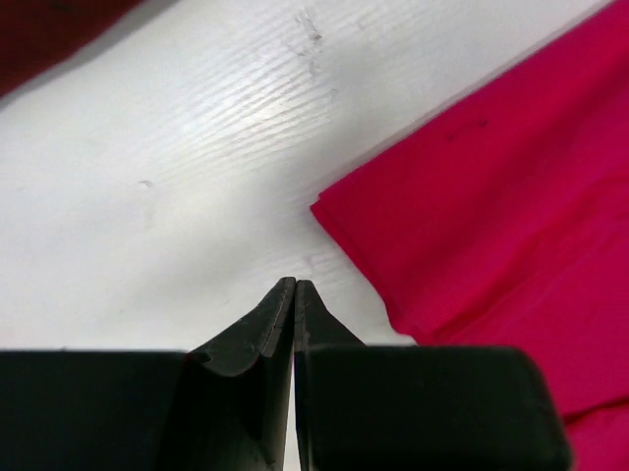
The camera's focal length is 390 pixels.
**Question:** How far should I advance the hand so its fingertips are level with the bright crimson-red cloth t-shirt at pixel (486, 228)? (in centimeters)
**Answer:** 2.5 cm

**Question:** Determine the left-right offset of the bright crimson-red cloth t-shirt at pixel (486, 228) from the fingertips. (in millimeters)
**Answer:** right 79 mm

